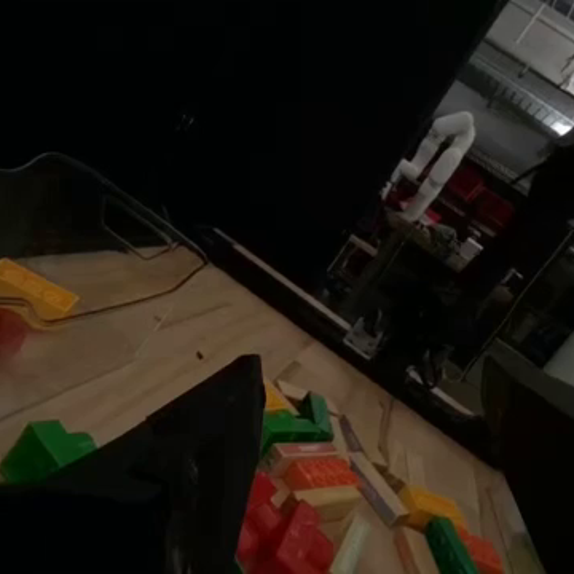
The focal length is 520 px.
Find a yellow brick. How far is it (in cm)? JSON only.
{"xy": [10, 279], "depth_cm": 39.3}
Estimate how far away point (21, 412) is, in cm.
33.7
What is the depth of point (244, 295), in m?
0.80
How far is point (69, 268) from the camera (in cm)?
54.4
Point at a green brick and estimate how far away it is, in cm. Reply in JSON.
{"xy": [48, 447], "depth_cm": 28.2}
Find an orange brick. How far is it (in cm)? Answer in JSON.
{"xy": [314, 472], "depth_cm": 42.4}
